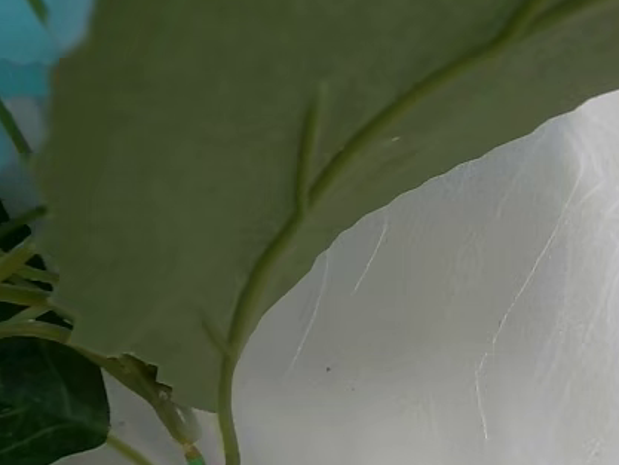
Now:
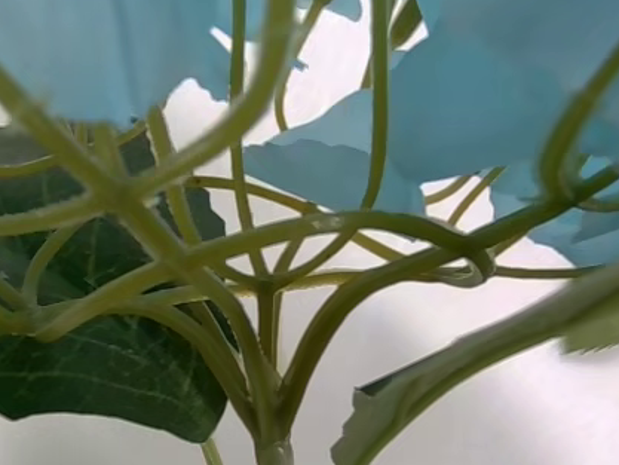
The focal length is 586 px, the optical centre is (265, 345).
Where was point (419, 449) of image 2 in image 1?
out of view
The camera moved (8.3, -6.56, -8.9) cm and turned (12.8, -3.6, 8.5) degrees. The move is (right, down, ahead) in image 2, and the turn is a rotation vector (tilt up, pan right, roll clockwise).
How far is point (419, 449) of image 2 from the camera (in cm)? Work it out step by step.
Match in image 1: out of view, so can't triangulate
Estimated depth ≈ 19.1 cm
